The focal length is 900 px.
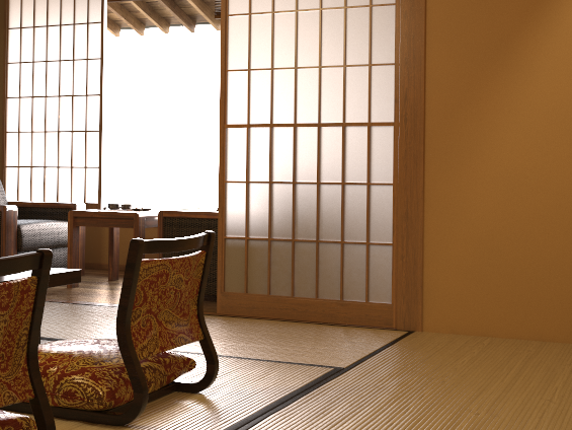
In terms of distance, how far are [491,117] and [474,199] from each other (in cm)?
39

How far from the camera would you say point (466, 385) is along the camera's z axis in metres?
3.23

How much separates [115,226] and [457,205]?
2373 mm

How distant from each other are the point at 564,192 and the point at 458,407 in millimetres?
1531

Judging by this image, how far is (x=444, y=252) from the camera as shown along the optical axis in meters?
4.29

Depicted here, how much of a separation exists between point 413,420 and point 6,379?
1.24 m

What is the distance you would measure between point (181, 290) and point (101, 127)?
174 inches

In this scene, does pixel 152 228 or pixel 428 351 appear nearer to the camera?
pixel 428 351

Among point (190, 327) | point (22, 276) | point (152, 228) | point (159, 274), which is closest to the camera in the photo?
point (159, 274)

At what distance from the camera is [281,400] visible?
2.98 metres

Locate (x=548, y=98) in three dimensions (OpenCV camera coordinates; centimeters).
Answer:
(120, -53, 408)

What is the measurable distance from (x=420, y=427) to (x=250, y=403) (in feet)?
1.87

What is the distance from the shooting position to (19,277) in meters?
3.25

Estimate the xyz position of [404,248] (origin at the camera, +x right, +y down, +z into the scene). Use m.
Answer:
(0.57, 0.16, 4.36)

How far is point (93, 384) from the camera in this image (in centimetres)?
266

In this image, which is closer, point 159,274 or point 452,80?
point 159,274

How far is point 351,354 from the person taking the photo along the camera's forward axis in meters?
3.76

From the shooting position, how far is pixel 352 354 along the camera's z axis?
3762 millimetres

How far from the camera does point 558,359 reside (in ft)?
12.2

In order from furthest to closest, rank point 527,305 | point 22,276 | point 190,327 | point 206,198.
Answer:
point 206,198 → point 527,305 → point 22,276 → point 190,327

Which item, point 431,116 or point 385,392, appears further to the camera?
point 431,116

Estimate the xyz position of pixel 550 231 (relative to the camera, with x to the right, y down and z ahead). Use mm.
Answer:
(1201, 74, 4100)

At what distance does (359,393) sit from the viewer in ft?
10.1
